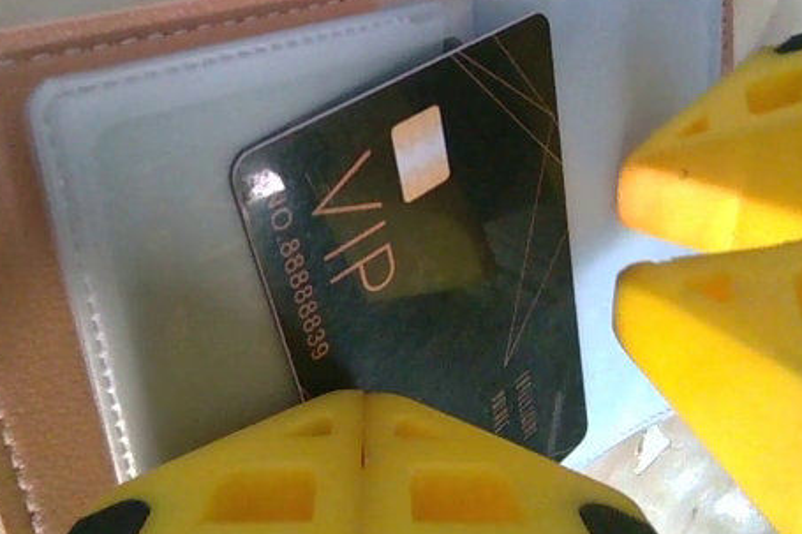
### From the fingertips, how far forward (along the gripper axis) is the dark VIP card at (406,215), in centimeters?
1.3cm

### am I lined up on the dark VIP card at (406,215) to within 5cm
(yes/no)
yes

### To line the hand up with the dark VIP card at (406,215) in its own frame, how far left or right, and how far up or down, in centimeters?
right by 0.6cm / up by 2.6cm

